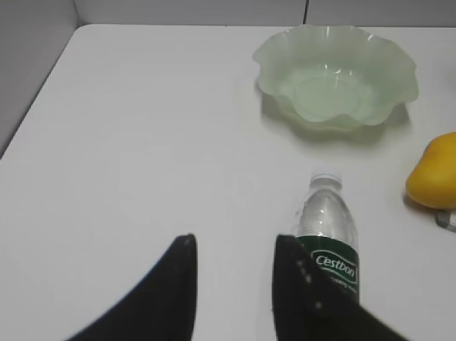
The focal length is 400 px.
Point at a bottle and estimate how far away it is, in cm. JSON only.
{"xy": [329, 237], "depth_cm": 35.2}
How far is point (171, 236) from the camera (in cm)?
41.3
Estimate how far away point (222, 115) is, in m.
0.542
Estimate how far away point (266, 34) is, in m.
0.683
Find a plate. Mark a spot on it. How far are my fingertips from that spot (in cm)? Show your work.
Where the fingertips would meet: at (234, 275), depth: about 12.0 cm
Plate: at (336, 76), depth: about 59.2 cm
Forward = object depth - fingertip depth = 59.2 - 12.0 = 47.2 cm
Right of the fingertips: about 16.0 cm
Down from the fingertips: about -15.2 cm
Total distance = sqrt(forward^2 + right^2 + down^2) = sqrt(47.2^2 + 16.0^2 + (-15.2)^2) = 52.1 cm
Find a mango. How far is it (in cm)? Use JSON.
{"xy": [449, 170], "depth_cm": 40.3}
